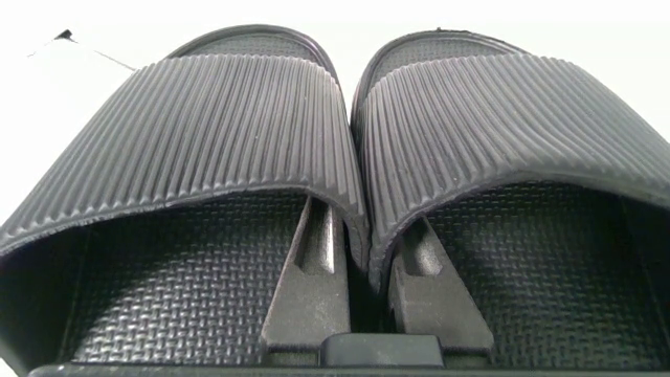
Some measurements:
What's the z-distance of the spot at 275,36 from the camera? 13.8 centimeters
Say how far the spot at 407,52 is from the spot at 275,36. 5.3 centimeters
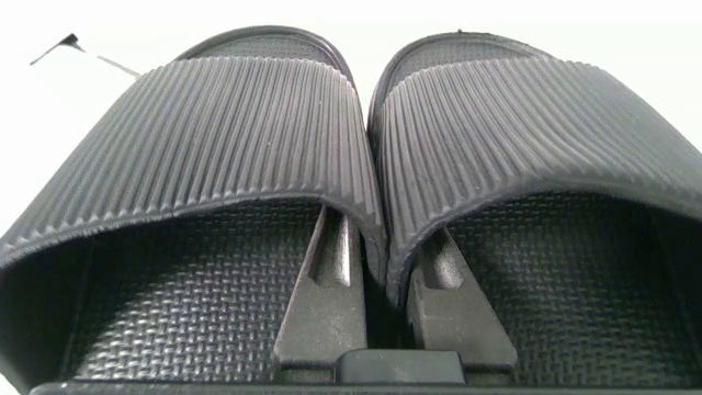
What's the z-distance of the spot at 239,46 from the camera? 13.7 centimeters
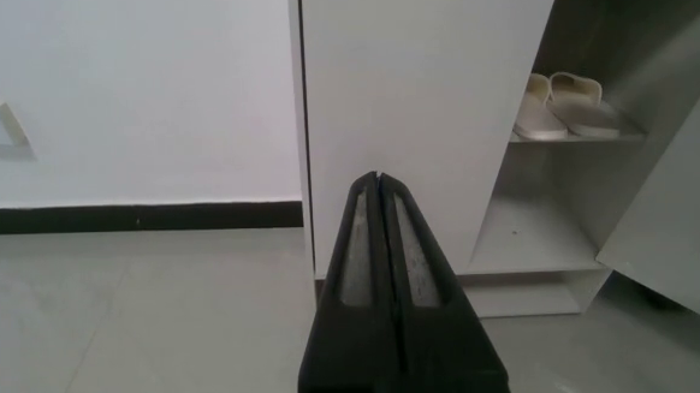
What's the z-distance of the spot at 690,353 from the camera? 78.9 centimeters
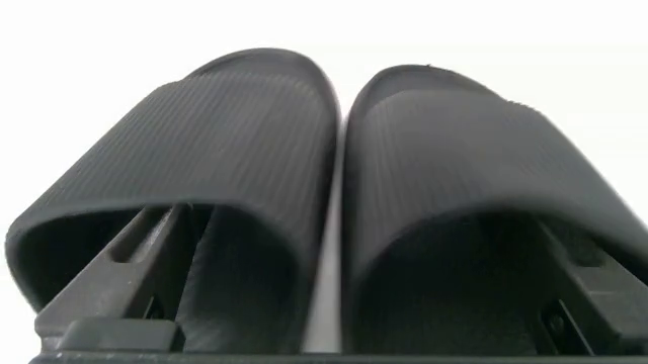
What's the z-distance of the spot at 331,35 from the camera? 24.4 centimeters
